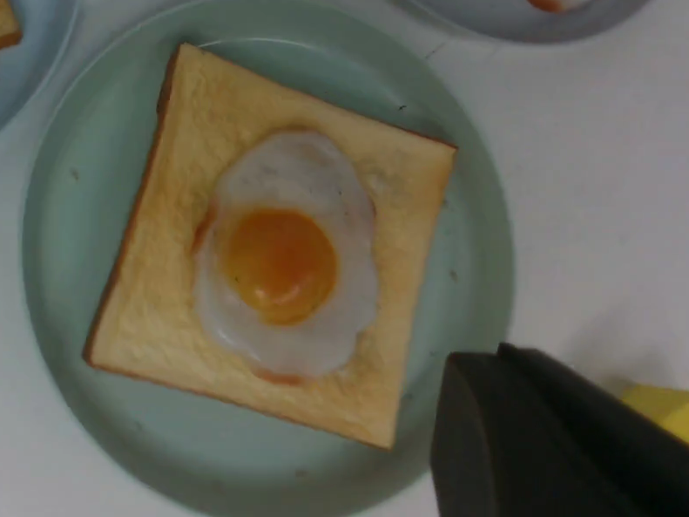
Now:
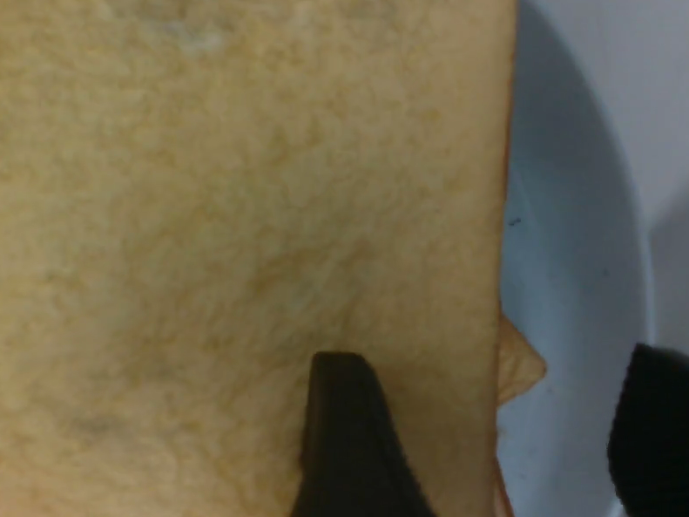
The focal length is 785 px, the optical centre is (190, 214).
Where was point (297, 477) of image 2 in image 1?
on the gripper
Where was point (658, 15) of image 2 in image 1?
out of view
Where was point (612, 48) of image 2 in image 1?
out of view
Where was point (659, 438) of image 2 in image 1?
on the gripper
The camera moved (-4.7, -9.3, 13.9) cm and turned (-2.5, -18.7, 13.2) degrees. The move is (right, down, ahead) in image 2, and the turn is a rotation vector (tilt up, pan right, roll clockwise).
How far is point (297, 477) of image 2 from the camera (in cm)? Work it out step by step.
Same point in image 1: it moves with the camera, so can't triangulate
Estimated depth ~ 10.7 cm
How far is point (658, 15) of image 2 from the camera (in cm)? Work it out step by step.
Same point in image 1: out of view, so can't triangulate
Estimated depth ~ 17.5 cm
